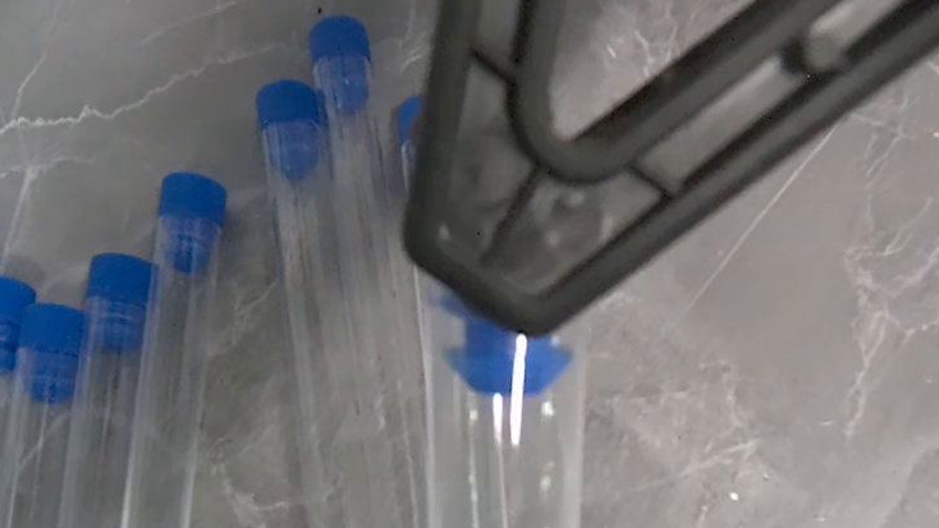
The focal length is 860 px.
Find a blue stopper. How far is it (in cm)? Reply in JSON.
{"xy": [288, 101], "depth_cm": 22.8}
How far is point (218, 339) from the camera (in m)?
0.214
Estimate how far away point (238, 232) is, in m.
0.221
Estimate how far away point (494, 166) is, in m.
0.071
